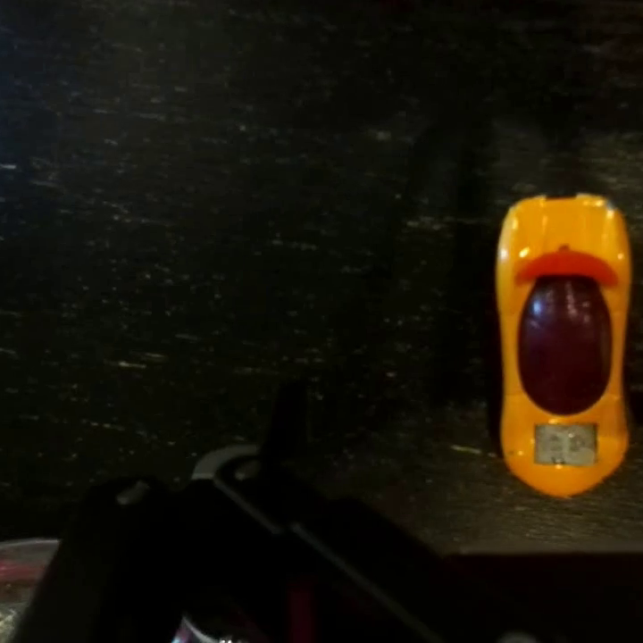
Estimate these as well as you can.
Input: What's the real length of the orange-yellow toy car seen at x=563, y=447, longest dimension?
(A) 6.9 centimetres (B) 30.2 centimetres (C) 62.9 centimetres (D) 14.5 centimetres
Output: (A)
Input: 6 centimetres: is the orange-yellow toy car seen at x=563, y=447 wider than that?
(A) Yes (B) No
Output: (B)
Input: Estimate depth: the orange-yellow toy car seen at x=563, y=447.
(A) 3.2 centimetres (B) 15.2 centimetres (C) 7.0 centimetres
Output: (B)
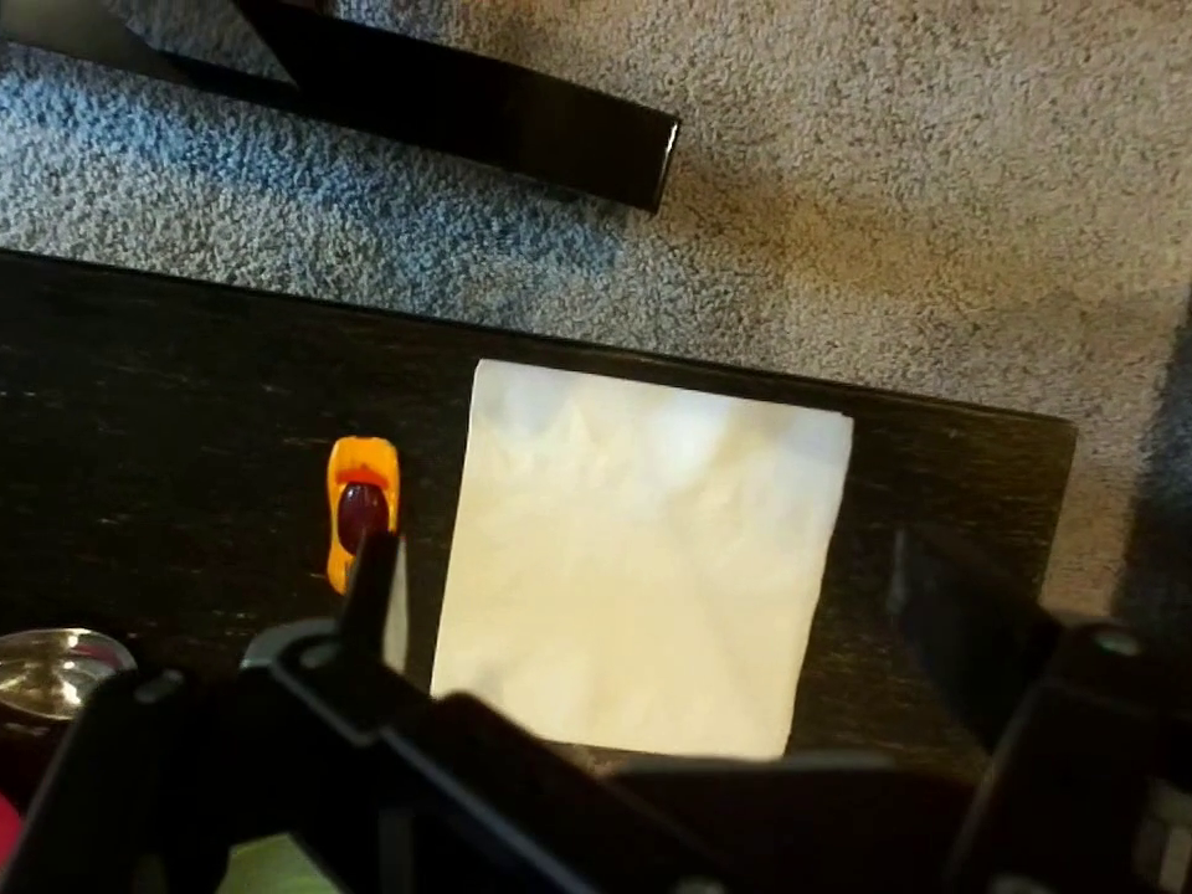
Input: 10 centimetres: is the white sheet seen at x=650, y=548 wider than that?
(A) No (B) Yes
Output: (B)
Input: Estimate depth: the white sheet seen at x=650, y=548.
(A) 154.2 centimetres (B) 40.4 centimetres (C) 78.9 centimetres
Output: (B)
